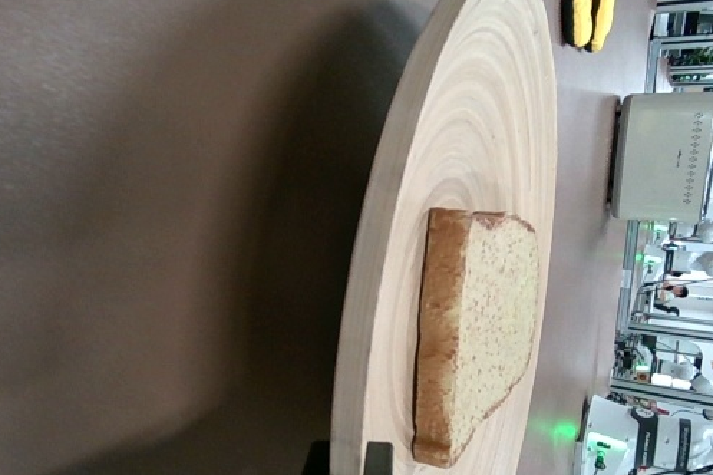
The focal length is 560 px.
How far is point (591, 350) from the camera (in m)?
1.154
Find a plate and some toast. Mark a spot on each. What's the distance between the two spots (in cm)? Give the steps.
Plate: pixel (482, 108), depth ~ 25.3 cm
Toast: pixel (477, 330), depth ~ 26.0 cm
Difference across the image ~ 10.2 cm
Depth difference = 26.0 - 25.3 = 0.7 cm
Straight-line distance = sqrt(difference across the image**2 + depth difference**2) = sqrt(10.2**2 + 0.7**2) = 10.2 cm
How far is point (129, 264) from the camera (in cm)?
14.0
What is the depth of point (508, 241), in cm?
28.3
